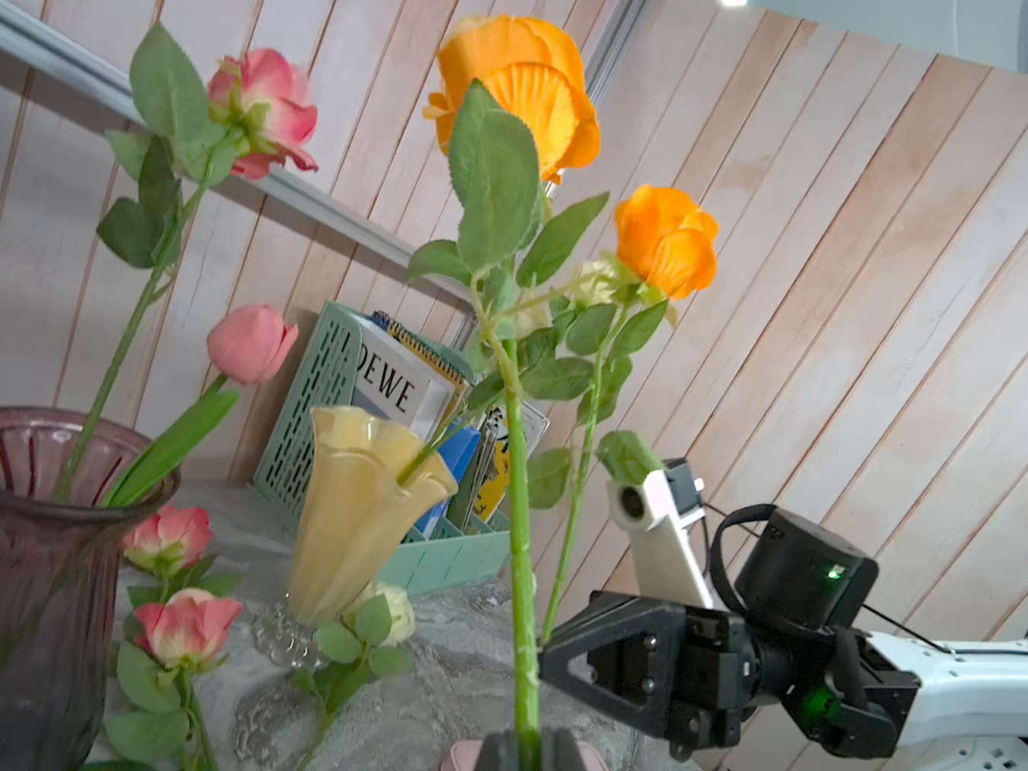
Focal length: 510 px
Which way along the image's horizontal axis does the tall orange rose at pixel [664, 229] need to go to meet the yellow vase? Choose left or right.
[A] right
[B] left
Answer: B
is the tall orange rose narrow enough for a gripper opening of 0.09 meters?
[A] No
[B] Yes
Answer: B
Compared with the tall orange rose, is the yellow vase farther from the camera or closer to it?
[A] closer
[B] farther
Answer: B
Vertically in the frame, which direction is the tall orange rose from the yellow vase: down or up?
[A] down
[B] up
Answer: B
